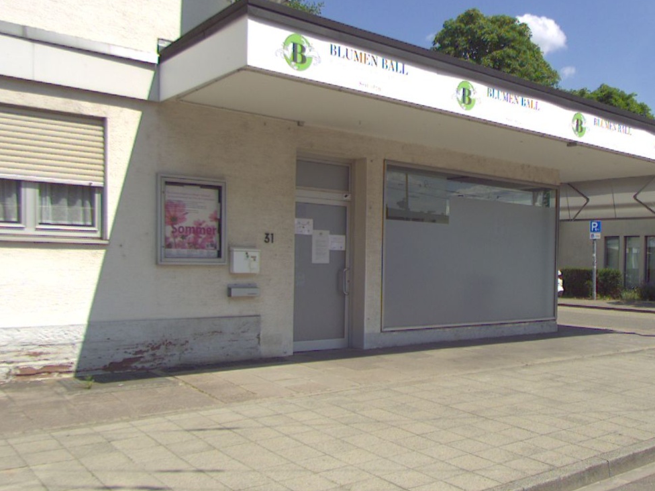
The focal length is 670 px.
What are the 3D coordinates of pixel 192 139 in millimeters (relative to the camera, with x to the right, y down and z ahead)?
(-1579, -1205, 8258)

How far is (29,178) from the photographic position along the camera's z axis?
7.37 m

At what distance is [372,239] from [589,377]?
12.0 feet

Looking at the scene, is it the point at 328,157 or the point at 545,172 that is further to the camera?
the point at 545,172

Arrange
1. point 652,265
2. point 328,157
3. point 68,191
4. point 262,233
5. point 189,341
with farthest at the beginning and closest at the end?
point 652,265, point 328,157, point 262,233, point 189,341, point 68,191

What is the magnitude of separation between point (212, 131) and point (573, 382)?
5.21 metres

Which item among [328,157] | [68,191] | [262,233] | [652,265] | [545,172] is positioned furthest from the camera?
[652,265]

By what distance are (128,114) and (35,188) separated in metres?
1.26

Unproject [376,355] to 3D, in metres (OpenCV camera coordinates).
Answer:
(0.68, 1.44, 8.94)

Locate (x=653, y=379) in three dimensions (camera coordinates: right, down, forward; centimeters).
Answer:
(398, 157, 770)

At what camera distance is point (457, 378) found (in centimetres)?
754

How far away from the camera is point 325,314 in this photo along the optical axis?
9660 millimetres

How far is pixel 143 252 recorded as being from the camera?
7.93 meters

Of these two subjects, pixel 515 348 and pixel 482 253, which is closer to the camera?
pixel 515 348

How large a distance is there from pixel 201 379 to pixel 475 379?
3.05m

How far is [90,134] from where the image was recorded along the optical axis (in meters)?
7.67

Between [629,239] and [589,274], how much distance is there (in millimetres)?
5630

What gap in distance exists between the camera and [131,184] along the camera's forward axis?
311 inches

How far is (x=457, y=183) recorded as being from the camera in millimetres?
14218

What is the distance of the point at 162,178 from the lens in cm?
801

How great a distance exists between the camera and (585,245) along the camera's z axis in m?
29.7

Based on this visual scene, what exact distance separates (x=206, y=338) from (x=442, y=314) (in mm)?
4037
